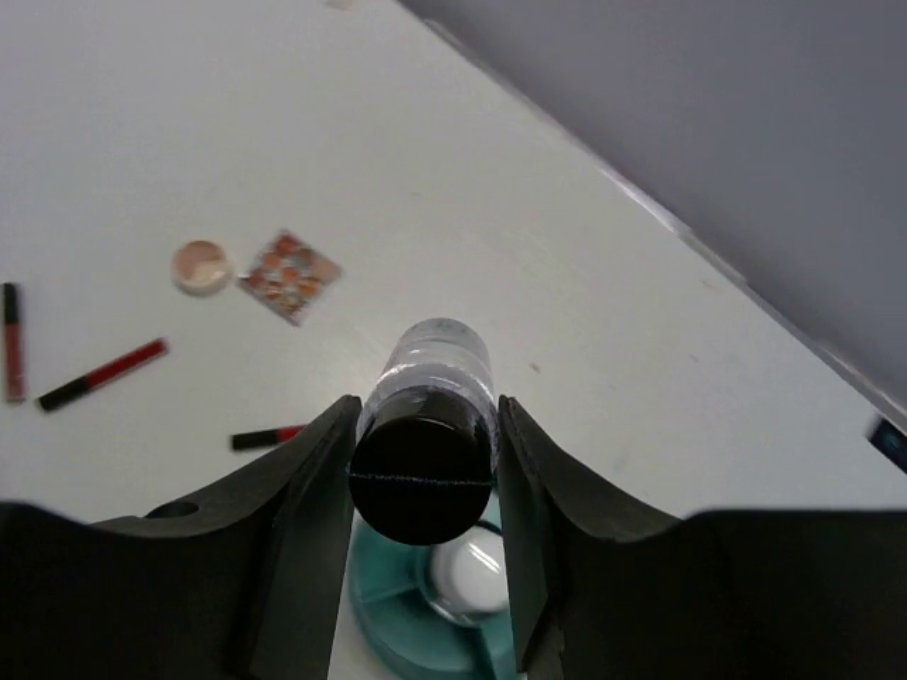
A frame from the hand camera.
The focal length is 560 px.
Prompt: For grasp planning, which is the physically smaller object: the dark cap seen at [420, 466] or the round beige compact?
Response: The dark cap

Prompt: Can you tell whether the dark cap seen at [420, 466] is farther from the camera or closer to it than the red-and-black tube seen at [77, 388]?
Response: Closer

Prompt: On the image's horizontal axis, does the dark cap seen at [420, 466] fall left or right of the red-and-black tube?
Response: Right

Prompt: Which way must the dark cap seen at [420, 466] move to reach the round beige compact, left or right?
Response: Left

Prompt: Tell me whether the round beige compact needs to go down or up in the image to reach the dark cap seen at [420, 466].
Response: Down

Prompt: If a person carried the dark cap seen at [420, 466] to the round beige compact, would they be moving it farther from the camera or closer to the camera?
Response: Farther

